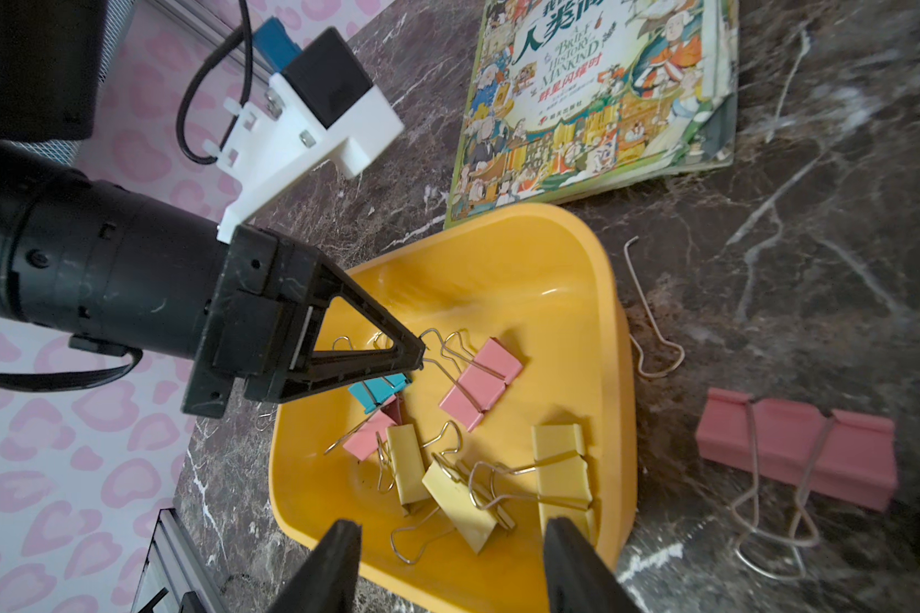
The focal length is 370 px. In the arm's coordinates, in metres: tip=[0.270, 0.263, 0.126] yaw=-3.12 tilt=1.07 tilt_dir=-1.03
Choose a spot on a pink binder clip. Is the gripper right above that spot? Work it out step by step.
Pink binder clip: at (484, 387)
Going straight down, the gripper lands at: (603, 524)
Gap right in the image ≈ -0.059 m
Gap up in the image ≈ 0.068 m
Image right, in the arm's axes = (cos(yaw), sin(yaw)) = (cos(-3.12), sin(-3.12)) = (-1.000, -0.022)
Image up, in the arm's axes = (-sin(yaw), cos(yaw)) = (0.022, -1.000)
Move = gap right × image right + gap up × image up = -0.059 × (-1.000, -0.022) + 0.068 × (0.022, -1.000) = (0.060, -0.067) m
New position = tip + move = (0.270, 0.263) + (0.060, -0.067) = (0.330, 0.196) m
Length of the move = √(0.060² + (-0.067)²) = 0.090 m
Lined up (within 0.02 m)? 0.090 ≥ 0.02, so no
